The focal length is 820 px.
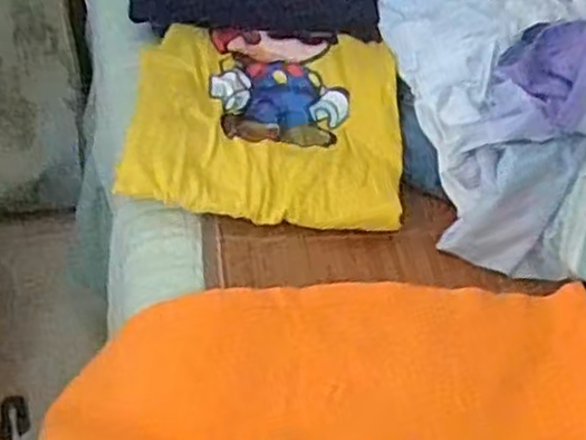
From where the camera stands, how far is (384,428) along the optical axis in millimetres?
523

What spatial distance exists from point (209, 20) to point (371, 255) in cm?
25.6

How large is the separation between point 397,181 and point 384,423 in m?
0.188

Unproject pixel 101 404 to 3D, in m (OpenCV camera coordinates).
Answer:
(-0.125, 0.120, 0.531)

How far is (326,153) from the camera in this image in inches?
24.76

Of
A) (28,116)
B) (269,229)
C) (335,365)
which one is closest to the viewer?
(335,365)

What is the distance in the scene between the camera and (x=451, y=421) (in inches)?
20.73

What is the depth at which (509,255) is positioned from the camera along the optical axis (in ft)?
1.931

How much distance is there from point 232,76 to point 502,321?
289 millimetres

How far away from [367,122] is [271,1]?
0.468 ft

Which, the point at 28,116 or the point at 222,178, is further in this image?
the point at 28,116

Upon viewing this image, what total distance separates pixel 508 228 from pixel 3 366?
646 millimetres

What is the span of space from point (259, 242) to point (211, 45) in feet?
0.608

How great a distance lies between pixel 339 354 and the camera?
22.00 inches

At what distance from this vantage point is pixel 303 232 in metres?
0.615

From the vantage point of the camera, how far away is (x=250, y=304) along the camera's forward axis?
0.571 meters

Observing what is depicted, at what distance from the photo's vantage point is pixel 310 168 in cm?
62.1

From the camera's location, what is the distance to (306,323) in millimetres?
569

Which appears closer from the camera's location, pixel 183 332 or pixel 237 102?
pixel 183 332

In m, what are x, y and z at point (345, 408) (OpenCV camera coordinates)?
(0.034, 0.123, 0.533)

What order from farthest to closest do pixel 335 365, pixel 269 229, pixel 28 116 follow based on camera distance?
pixel 28 116 → pixel 269 229 → pixel 335 365

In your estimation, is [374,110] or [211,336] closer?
[211,336]

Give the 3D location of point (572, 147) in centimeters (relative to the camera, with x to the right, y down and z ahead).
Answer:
(19.2, -5.0, 56.1)
